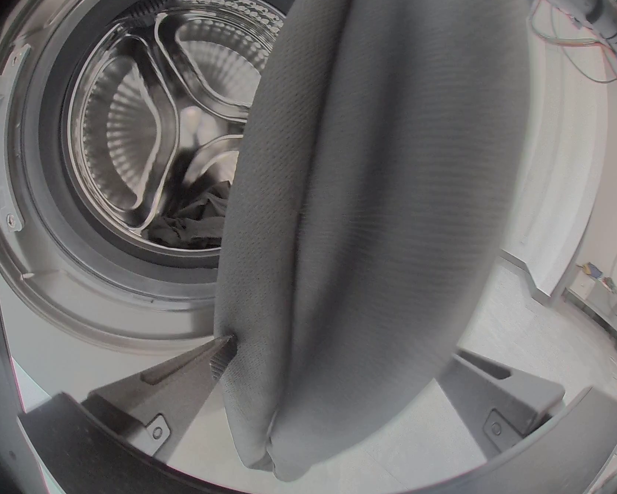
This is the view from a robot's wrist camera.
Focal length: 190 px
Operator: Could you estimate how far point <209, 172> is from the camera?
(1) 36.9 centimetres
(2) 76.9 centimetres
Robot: 1
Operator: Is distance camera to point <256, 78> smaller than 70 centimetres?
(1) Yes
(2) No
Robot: 1
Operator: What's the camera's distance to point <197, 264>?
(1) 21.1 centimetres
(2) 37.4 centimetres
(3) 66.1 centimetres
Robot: 1
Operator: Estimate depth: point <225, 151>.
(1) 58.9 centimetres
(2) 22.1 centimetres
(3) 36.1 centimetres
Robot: 3
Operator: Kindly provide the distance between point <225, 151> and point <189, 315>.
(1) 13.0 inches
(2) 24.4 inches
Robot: 1
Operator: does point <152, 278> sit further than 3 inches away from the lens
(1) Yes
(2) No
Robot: 1
